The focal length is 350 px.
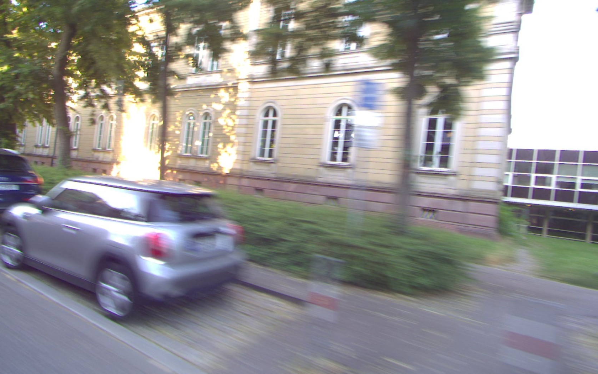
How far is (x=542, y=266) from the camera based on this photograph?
32.3 feet

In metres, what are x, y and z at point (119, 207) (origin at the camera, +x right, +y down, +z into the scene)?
(-2.24, 0.25, 4.27)

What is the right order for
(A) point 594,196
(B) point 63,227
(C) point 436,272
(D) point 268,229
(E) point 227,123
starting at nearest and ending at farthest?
(B) point 63,227, (C) point 436,272, (D) point 268,229, (E) point 227,123, (A) point 594,196

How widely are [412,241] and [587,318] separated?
2583 mm

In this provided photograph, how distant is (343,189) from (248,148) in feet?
24.2

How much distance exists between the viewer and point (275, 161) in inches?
859

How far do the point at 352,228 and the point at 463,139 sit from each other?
43.2 feet

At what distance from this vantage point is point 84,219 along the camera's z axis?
394 centimetres

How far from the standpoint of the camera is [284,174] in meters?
21.6

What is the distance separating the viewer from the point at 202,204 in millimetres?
4375

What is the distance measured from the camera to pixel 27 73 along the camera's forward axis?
11.4 m

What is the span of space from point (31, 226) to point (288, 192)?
671 inches

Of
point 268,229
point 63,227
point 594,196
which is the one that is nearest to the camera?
point 63,227

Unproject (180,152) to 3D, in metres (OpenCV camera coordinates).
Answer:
(-9.35, -2.65, 27.33)

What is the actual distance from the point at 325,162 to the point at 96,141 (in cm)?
2550

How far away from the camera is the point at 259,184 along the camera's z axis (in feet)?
73.2

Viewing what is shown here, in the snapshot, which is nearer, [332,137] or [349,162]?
[349,162]

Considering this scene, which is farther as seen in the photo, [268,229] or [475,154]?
[475,154]

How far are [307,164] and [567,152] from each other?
2850 cm

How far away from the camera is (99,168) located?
108ft

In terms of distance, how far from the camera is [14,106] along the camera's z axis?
16.2 metres

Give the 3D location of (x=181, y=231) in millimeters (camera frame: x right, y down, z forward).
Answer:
(-1259, 456, 3693)

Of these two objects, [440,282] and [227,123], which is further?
[227,123]
